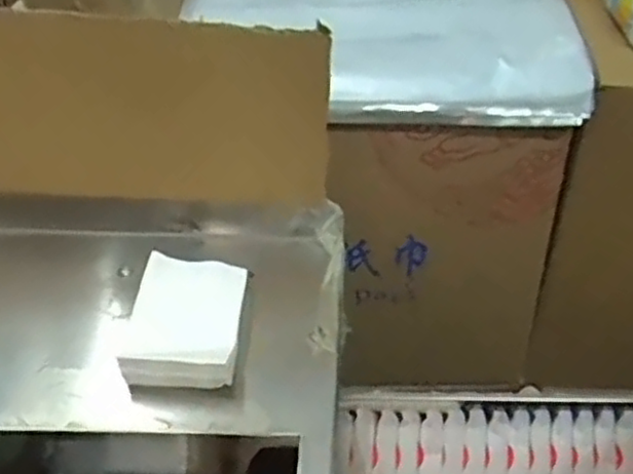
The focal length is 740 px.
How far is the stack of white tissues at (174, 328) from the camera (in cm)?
47.3
